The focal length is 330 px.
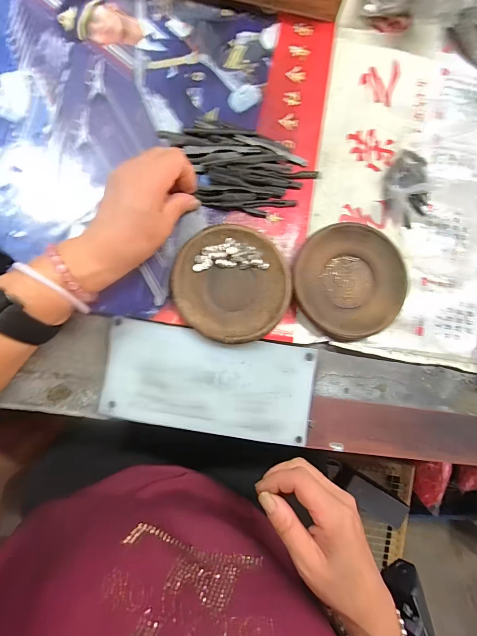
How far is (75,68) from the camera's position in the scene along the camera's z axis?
1.123 feet

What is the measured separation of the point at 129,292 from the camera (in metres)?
0.324

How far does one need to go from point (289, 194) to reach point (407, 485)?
0.625m

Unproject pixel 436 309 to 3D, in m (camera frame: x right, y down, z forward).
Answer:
(0.204, -0.009, 0.339)

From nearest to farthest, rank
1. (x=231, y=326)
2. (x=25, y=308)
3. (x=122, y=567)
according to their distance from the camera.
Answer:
(x=122, y=567) < (x=25, y=308) < (x=231, y=326)

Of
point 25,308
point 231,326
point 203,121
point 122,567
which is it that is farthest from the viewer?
point 203,121

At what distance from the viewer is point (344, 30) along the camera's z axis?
1.202ft

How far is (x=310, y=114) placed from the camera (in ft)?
1.168

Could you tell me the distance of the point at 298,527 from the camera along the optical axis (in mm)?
262

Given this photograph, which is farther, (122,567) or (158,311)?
(158,311)

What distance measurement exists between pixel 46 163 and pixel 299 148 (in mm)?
261

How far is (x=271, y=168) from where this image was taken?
34.1 cm

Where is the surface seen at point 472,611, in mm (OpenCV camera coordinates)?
(655, 821, 919)

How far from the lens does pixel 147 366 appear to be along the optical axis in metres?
0.314

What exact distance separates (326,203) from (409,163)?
100 millimetres

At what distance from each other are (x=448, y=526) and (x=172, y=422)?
1.042m

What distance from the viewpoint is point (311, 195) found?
13.62 inches

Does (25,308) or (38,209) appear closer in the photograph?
(25,308)

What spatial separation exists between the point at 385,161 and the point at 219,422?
0.325m

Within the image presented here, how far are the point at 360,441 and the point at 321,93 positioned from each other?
0.369 meters

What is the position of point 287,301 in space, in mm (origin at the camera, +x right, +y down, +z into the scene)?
(47, -16, 316)

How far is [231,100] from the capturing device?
35.2 centimetres

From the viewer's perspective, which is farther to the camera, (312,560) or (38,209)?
(38,209)
